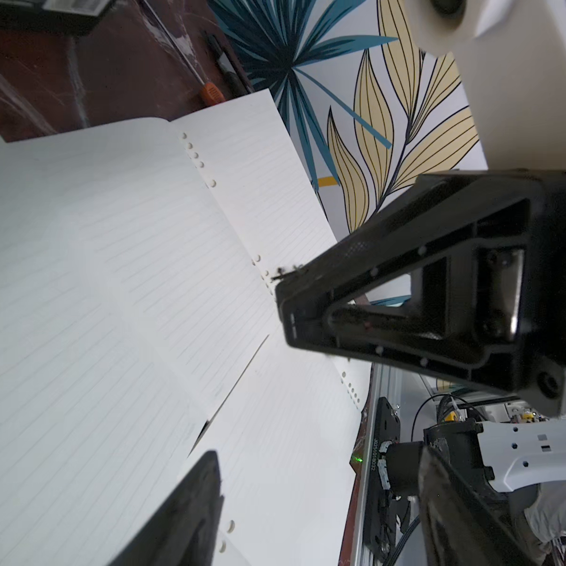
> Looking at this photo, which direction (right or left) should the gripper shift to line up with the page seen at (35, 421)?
left
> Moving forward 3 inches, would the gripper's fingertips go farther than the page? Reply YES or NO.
YES
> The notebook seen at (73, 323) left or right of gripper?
left
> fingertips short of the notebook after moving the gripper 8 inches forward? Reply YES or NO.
NO
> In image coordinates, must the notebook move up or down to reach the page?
down
